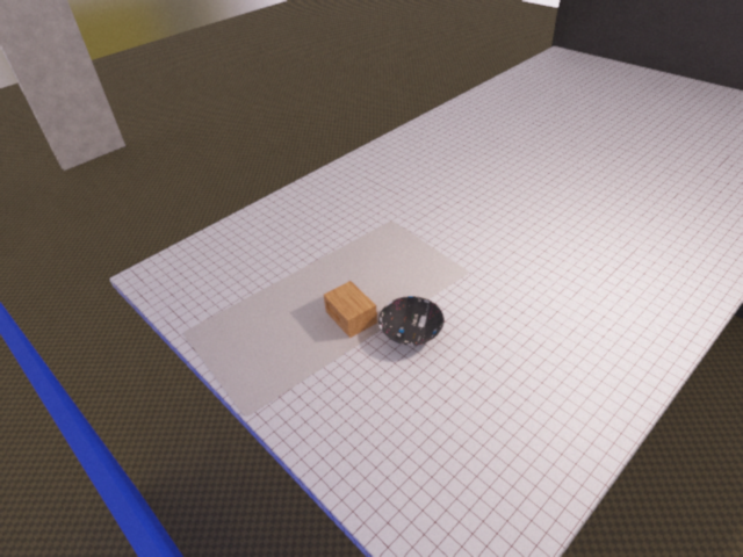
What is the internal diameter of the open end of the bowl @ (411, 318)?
12 centimetres

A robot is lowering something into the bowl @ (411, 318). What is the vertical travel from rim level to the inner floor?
3 centimetres

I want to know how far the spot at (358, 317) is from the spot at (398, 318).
9 centimetres

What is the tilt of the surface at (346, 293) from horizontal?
0°

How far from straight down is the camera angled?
48°

